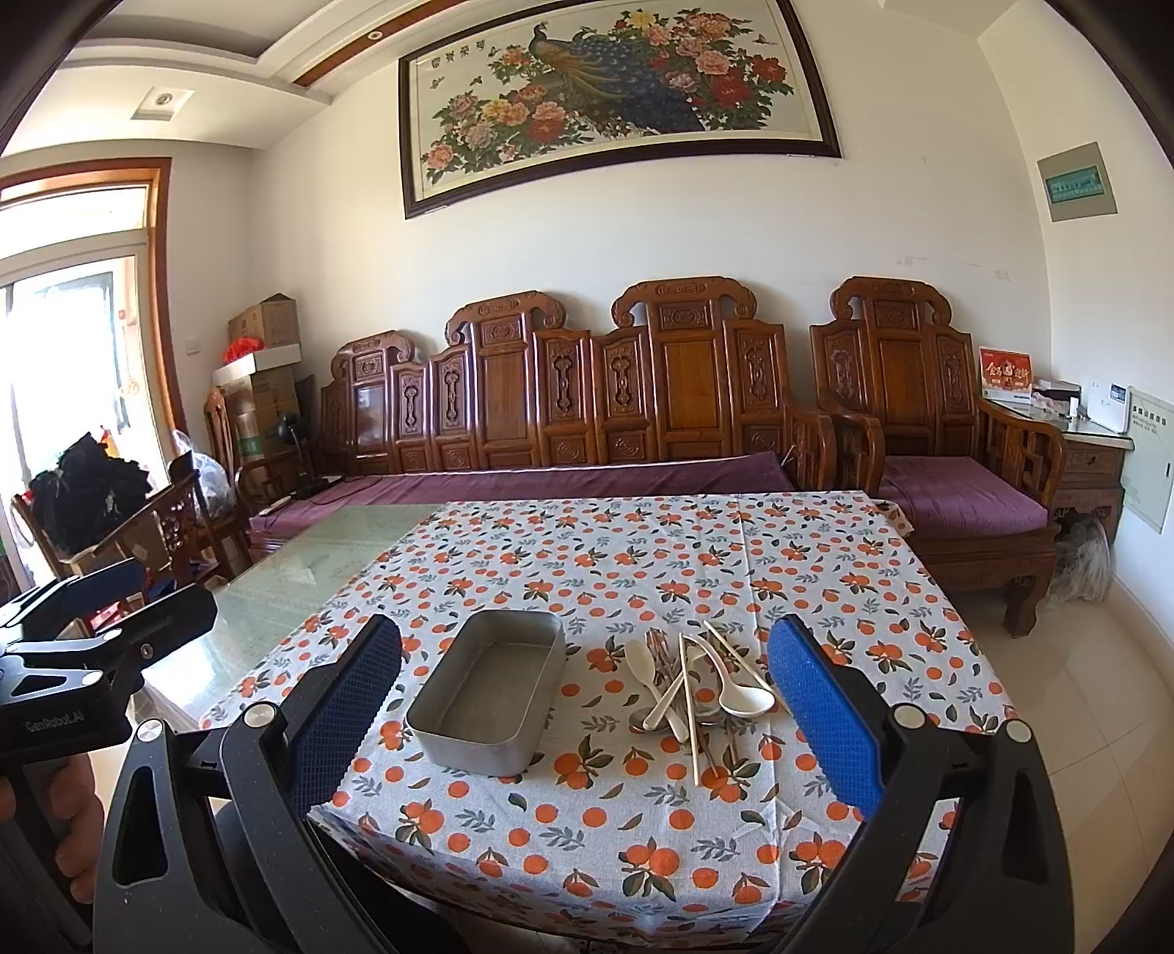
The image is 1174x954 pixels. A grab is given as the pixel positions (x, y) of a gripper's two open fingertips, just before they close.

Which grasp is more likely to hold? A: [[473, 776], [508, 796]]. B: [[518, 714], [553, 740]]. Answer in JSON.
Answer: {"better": "B", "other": "misses"}

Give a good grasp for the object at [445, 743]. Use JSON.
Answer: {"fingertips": [[517, 720], [553, 732]]}

